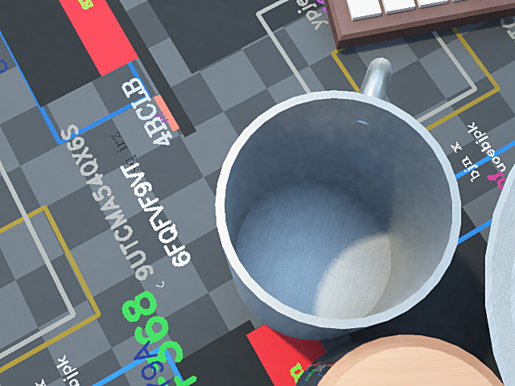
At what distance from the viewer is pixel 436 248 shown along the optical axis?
9.08 inches

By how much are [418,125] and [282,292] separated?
125 mm

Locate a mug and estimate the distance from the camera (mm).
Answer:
(336,211), 327 mm

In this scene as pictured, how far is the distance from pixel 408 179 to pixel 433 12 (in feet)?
0.430

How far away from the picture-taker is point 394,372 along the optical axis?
20.4 cm

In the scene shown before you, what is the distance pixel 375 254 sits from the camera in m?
0.321

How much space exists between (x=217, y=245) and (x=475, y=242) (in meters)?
0.134

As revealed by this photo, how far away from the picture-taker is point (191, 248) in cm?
32.6

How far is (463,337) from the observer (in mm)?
314

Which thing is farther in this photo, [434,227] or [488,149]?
[488,149]

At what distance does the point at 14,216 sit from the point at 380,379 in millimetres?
216

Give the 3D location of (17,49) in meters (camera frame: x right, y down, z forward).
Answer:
(-0.136, -0.081, 0.357)

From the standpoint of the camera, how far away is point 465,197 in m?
0.333

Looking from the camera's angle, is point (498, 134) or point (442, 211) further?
point (498, 134)

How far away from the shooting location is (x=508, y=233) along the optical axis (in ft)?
0.995

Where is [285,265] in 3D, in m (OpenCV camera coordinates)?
(0.014, 0.037, 0.320)

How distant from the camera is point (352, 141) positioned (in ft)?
0.879

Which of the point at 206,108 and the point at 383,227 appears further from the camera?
the point at 206,108
